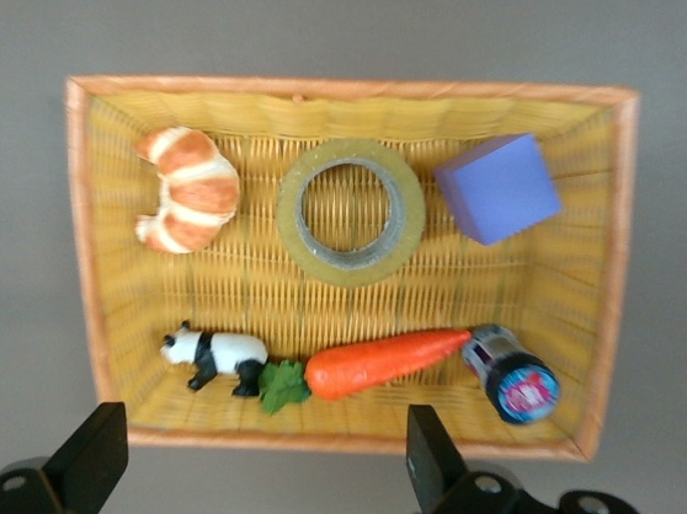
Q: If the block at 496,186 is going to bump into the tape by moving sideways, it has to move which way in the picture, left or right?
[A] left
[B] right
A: A
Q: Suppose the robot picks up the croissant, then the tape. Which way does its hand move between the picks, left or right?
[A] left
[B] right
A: B
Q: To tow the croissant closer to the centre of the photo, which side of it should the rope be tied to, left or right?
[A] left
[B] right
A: B
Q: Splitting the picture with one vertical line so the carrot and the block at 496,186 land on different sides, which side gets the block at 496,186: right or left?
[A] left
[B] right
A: B
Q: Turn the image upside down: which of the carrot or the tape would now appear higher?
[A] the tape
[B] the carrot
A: B
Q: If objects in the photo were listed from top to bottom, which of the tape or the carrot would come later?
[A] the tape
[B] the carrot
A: B
